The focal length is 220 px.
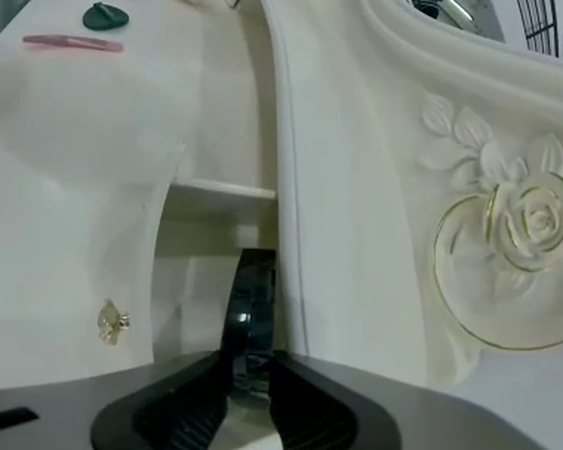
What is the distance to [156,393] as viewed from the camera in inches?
2.08

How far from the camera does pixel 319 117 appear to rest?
0.158 m

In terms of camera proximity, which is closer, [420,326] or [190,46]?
[420,326]

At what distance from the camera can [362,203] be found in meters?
0.161

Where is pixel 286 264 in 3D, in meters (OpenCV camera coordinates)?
(0.003, 0.021, 0.121)

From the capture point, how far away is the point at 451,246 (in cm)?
16.0

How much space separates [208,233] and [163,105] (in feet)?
0.450

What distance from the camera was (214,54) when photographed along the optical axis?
0.815ft

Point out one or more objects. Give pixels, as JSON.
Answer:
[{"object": "open vanity drawer", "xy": [212, 222]}, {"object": "pink stick", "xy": [73, 42]}]

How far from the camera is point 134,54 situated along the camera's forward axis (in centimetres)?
18.5

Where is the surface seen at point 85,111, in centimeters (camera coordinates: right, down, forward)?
(-17.4, -10.9, 14.9)

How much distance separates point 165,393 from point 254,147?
0.740 feet

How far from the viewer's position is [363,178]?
6.74 inches

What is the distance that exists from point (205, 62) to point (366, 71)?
19.1cm

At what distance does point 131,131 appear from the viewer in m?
0.169

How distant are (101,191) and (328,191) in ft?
0.574

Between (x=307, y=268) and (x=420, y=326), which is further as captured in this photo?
(x=420, y=326)

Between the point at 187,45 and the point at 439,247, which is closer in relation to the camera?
the point at 439,247
